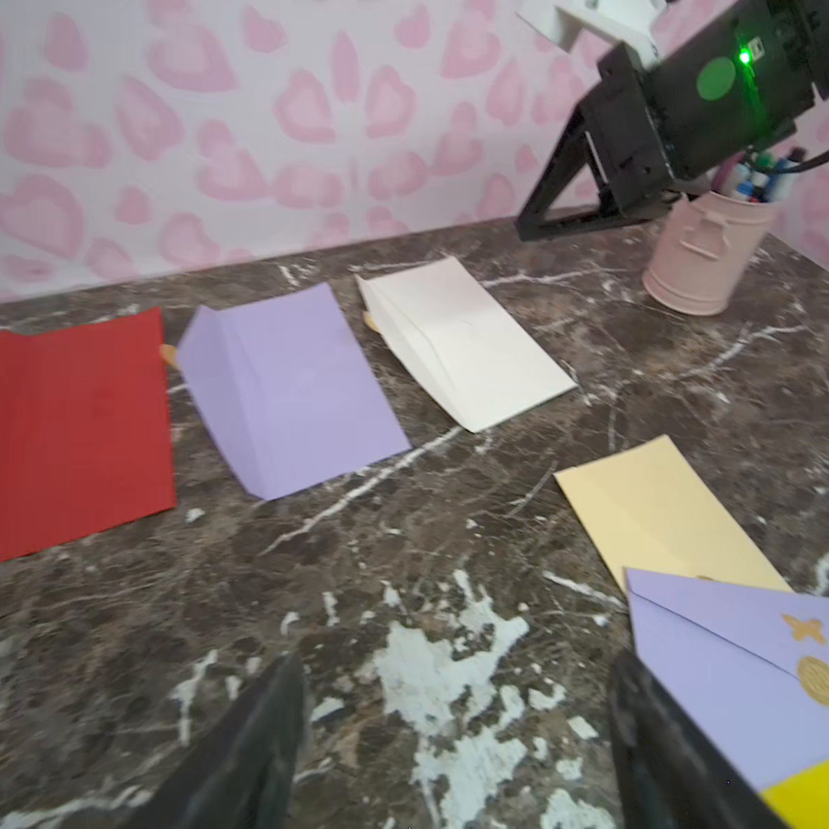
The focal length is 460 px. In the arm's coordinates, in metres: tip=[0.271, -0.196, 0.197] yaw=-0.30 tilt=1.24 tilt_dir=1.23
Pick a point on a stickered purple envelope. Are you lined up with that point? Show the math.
Stickered purple envelope: at (737, 674)
Where the gripper would land if lowered vertically: (412, 802)
Offset right in the picture ~ 0.186 m
Offset up in the picture ~ 0.055 m
Picture right, in the arm's axes = (cos(yaw), sin(yaw)) = (cos(-0.30), sin(-0.30)) = (0.955, -0.296)
Picture up, in the arm's axes = (-sin(yaw), cos(yaw)) = (0.296, 0.955)
Move = offset right * picture right + offset up * picture up = 0.186 * (0.955, -0.296) + 0.055 * (0.296, 0.955) = (0.194, -0.003) m
Target = tip + move = (0.271, -0.196) + (0.194, -0.003) = (0.465, -0.199) m
Length of the move = sqrt(0.194**2 + (-0.003)**2) = 0.194 m
Lined up (within 0.02 m)? 0.194 >= 0.02, so no
